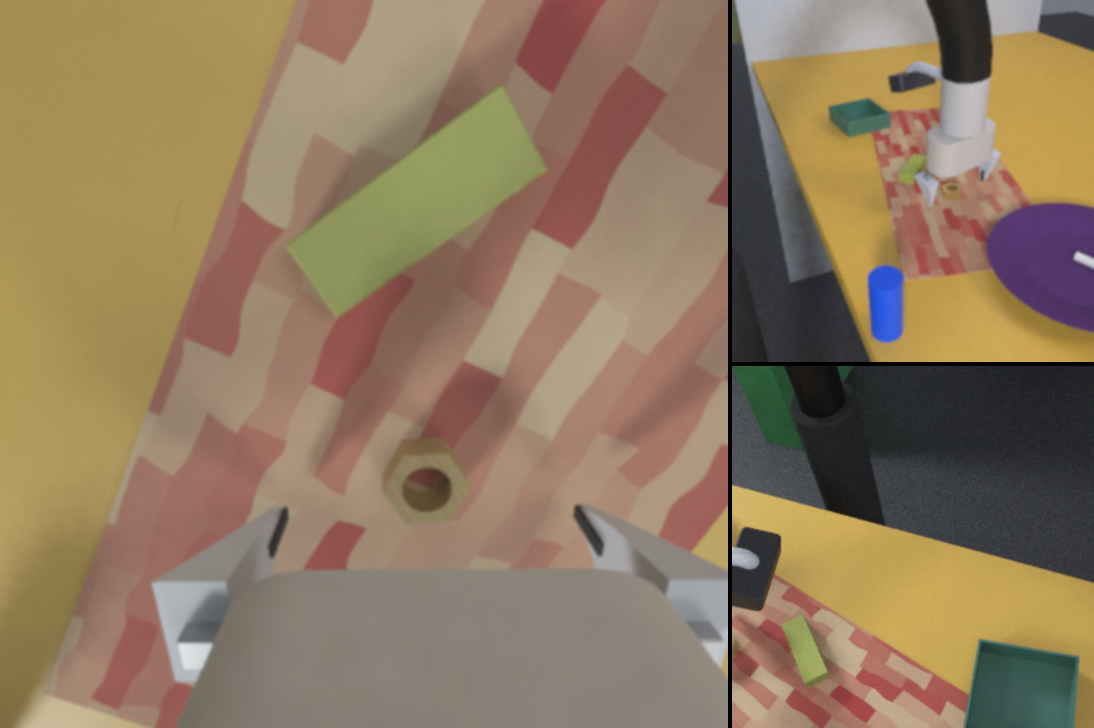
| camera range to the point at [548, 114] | 0.13 meters |
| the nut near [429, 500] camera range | 0.15 meters |
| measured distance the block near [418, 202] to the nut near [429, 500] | 0.10 meters |
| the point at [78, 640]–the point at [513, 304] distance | 0.21 meters |
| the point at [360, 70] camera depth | 0.13 meters |
